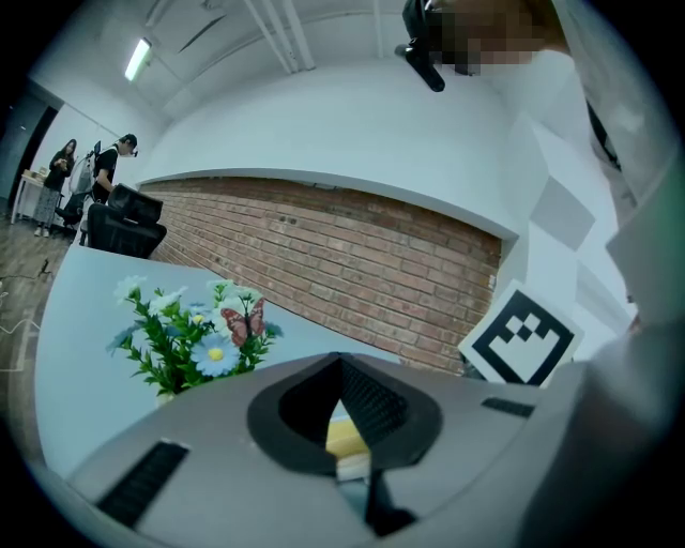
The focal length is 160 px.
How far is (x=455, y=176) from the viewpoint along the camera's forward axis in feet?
1.838

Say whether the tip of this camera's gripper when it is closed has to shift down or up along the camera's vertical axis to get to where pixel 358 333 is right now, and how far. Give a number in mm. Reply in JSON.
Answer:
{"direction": "down", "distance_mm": 215}

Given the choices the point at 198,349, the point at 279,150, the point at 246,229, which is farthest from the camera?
the point at 246,229

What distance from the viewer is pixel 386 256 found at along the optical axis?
715 millimetres

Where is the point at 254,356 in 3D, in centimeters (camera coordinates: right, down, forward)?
(-9.9, 9.5, 15.8)

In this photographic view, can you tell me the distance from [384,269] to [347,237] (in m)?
0.233

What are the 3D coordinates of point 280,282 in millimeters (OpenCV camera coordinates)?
(-309, 44, 792)

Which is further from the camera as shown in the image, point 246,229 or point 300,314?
point 246,229

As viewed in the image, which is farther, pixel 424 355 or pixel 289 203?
pixel 289 203

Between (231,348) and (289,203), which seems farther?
(289,203)

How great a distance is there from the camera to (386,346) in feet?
2.177

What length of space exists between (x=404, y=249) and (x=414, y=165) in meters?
0.386

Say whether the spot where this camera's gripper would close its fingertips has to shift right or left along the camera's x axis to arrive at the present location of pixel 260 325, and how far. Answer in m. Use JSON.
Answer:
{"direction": "left", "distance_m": 0.083}

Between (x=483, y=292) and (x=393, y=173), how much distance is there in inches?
26.75

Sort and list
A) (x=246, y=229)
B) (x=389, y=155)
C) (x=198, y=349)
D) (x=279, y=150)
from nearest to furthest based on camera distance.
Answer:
(x=198, y=349) < (x=389, y=155) < (x=279, y=150) < (x=246, y=229)

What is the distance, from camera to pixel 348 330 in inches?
27.66

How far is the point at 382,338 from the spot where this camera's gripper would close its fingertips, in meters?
0.633

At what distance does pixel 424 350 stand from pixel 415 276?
334 mm

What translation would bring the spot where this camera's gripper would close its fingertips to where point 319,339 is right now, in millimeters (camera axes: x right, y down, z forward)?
(-90, 192, 458)

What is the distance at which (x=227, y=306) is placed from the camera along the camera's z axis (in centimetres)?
11.1

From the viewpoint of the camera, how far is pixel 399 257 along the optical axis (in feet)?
2.309

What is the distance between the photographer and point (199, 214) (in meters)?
1.010

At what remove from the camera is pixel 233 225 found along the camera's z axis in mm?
908

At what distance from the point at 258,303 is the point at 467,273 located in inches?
32.48

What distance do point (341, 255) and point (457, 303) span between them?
1.897ft

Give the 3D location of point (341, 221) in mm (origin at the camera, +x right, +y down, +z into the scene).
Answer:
(2, -260, 775)

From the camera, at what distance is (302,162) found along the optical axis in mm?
702
